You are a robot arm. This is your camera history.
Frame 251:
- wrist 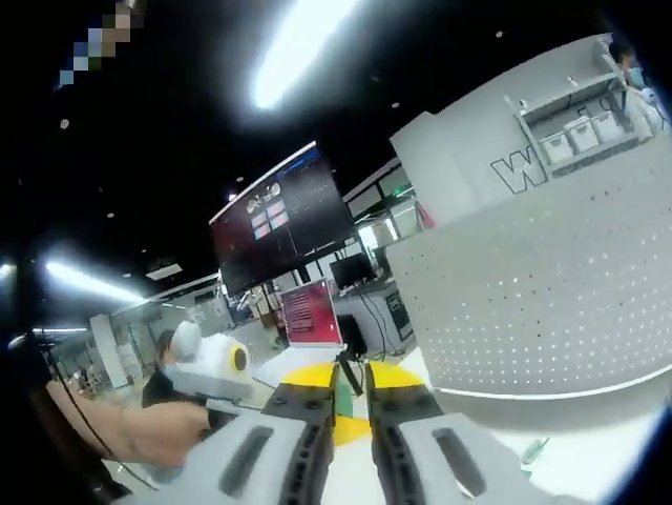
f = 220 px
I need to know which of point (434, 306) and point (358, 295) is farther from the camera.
point (358, 295)
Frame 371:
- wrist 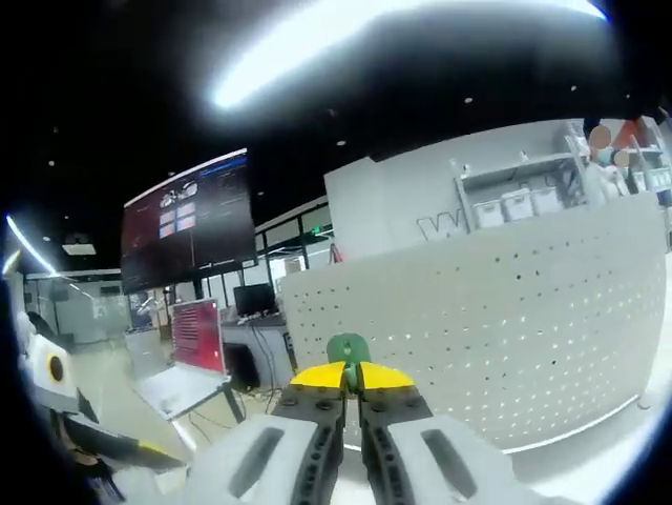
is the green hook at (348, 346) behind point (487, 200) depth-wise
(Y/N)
N
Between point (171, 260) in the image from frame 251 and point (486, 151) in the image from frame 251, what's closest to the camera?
point (486, 151) in the image from frame 251
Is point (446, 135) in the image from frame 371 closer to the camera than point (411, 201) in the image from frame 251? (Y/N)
Y
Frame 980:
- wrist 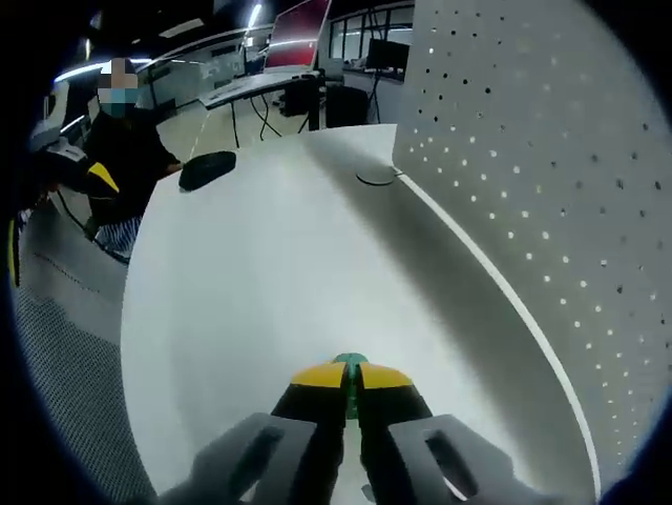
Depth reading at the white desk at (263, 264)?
approx. 0.19 m
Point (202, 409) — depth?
approx. 0.11 m
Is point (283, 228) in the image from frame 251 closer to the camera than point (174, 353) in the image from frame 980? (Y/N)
N
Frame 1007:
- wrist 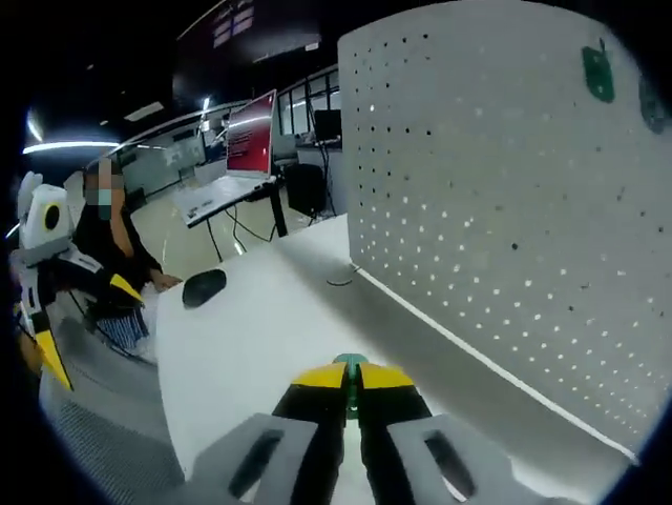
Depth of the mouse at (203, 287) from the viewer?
approx. 0.34 m
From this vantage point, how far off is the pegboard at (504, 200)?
approx. 0.15 m
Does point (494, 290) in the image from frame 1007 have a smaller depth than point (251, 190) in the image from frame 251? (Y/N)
Y
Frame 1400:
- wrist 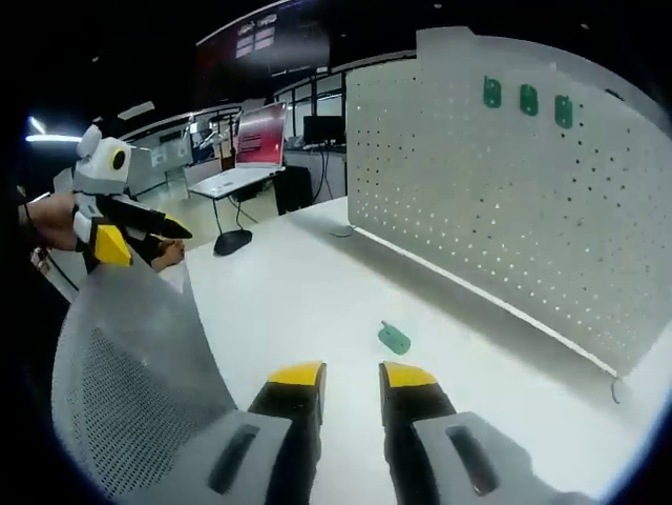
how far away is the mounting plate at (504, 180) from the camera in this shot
approx. 0.23 m
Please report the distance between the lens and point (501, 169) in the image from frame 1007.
approx. 0.14 m
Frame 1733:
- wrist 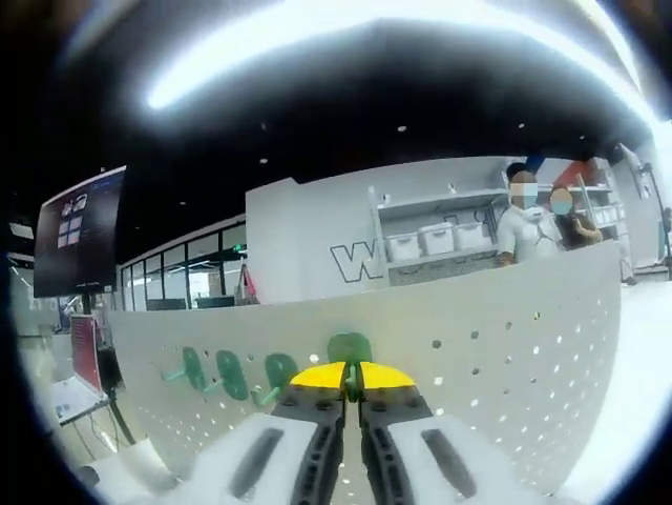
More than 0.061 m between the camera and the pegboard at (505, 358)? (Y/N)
Y
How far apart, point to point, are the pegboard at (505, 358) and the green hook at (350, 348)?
approx. 0.11 m
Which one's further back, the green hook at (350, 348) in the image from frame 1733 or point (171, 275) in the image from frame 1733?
point (171, 275) in the image from frame 1733
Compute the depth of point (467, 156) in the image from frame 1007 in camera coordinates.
approx. 0.16 m
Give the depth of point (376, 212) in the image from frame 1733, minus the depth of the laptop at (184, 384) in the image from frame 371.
1.59 m
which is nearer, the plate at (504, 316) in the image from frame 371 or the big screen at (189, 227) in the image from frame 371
the plate
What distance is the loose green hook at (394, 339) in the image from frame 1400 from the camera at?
approx. 0.26 m
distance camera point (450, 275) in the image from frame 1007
approx. 0.22 m
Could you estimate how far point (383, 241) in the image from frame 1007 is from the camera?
approx. 0.30 m
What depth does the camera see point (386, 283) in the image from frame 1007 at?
approx. 0.33 m
